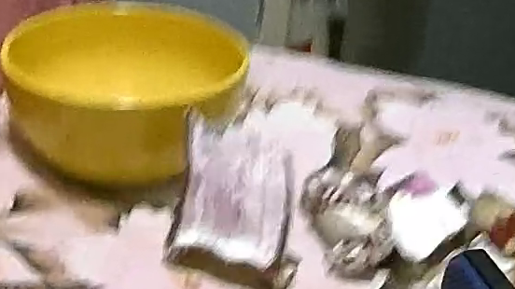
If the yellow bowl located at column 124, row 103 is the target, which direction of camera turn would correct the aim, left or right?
Left
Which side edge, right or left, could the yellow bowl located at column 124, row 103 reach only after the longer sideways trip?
Right
